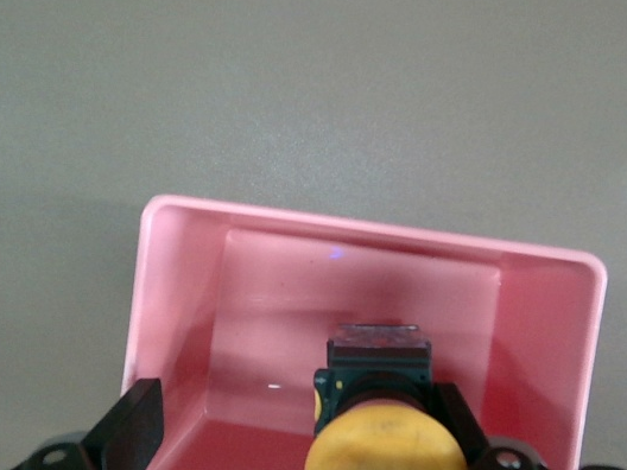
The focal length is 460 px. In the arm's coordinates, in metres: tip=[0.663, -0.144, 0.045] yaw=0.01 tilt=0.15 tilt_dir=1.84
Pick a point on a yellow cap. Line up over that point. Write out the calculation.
Yellow cap: pixel (382, 456)
Spot straight below the gripper: (311, 359)
Gap right in the picture ≈ 0.025 m
Gap up in the picture ≈ 0.002 m
Picture right, in the arm's axes = (cos(yaw), sin(yaw)) = (cos(0.01), sin(0.01)) = (1.000, 0.010)
Picture up, in the arm's axes = (-sin(yaw), cos(yaw)) = (-0.010, 1.000)
Move = gap right × picture right + gap up × picture up = 0.025 × (1.000, 0.010) + 0.002 × (-0.010, 1.000) = (0.025, 0.002) m
New position = tip + move = (0.663, -0.144) + (0.025, 0.002) = (0.688, -0.142) m
Distance to move = √(0.025² + 0.002²) = 0.025 m
Already lined up (within 0.02 m)? 0.025 ≥ 0.02, so no
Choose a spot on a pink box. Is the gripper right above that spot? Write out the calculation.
Pink box: pixel (246, 289)
Spot straight below the gripper: (311, 359)
Gap right in the picture ≈ -0.030 m
Gap up in the picture ≈ 0.033 m
Picture right, in the arm's axes = (cos(yaw), sin(yaw)) = (cos(0.01), sin(0.01)) = (1.000, 0.010)
Picture up, in the arm's axes = (-sin(yaw), cos(yaw)) = (-0.010, 1.000)
Move = gap right × picture right + gap up × picture up = -0.030 × (1.000, 0.010) + 0.033 × (-0.010, 1.000) = (-0.030, 0.033) m
New position = tip + move = (0.663, -0.144) + (-0.030, 0.033) = (0.633, -0.111) m
Distance to move = √((-0.030)² + 0.033²) = 0.045 m
Lined up (within 0.02 m)? 0.045 ≥ 0.02, so no
